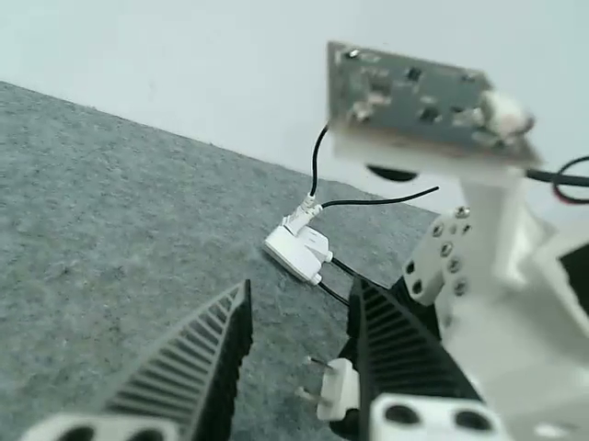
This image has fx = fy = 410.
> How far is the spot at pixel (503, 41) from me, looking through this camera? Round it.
That's 47 cm.
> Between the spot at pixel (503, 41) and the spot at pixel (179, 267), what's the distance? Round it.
Roughly 43 cm.
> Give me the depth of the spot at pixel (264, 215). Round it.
Depth: 42 cm.
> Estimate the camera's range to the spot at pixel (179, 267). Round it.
Around 31 cm.
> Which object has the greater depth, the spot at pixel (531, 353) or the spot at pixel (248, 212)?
Probably the spot at pixel (248, 212).
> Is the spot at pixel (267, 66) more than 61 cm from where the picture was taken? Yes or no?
No
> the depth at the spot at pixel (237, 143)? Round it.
Estimated at 49 cm.
